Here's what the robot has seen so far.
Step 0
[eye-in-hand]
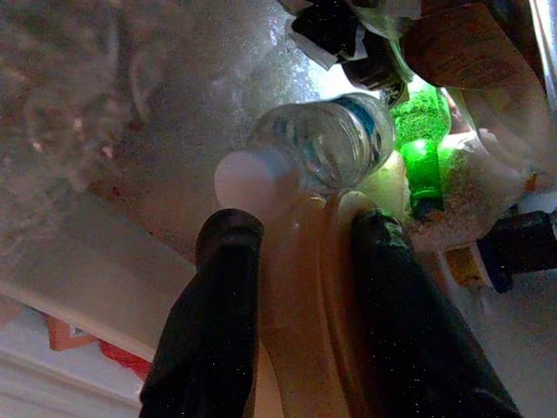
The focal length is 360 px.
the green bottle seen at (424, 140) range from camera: 0.327 meters
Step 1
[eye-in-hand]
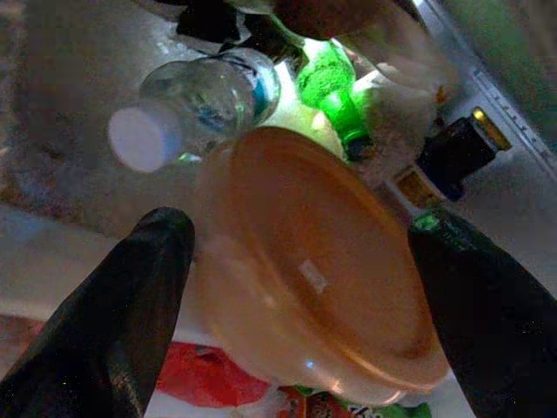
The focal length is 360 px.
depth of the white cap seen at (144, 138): 0.160 meters
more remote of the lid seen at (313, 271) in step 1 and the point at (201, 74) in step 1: The point at (201, 74) in step 1
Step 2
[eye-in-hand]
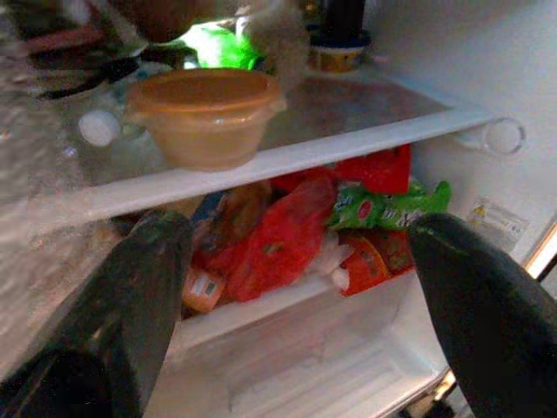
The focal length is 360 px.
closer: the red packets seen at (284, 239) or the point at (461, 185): The red packets seen at (284, 239)
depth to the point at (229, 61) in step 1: 0.214 meters
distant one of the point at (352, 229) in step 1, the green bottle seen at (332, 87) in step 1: The green bottle seen at (332, 87) in step 1
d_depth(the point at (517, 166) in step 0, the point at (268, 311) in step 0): 0.252 meters
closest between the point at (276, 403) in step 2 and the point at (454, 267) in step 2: The point at (454, 267) in step 2
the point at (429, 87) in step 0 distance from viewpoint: 0.325 meters
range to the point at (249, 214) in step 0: 0.096 meters
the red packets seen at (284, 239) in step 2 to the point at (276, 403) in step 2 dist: 0.288 meters
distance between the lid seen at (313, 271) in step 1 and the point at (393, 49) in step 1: 0.264 meters
